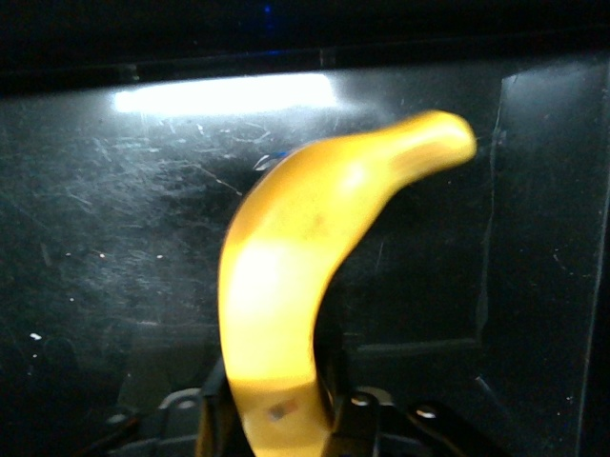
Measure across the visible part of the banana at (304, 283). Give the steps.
Actual size ≈ 11.2 cm
Edges: (239, 414), (383, 128)
Size in the image = √((383 - 239)² + (414 - 128)²) = 320 px
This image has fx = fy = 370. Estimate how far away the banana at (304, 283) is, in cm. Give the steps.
Distance = focal length × actual size / size in the image = 370 × 11.2 / 320 = 12.9 cm
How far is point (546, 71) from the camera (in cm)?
13.7
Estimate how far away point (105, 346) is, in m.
0.16
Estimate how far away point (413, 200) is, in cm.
14.8
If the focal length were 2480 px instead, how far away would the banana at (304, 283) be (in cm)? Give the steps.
Distance = focal length × actual size / size in the image = 2480 × 11.2 / 320 = 86.8 cm
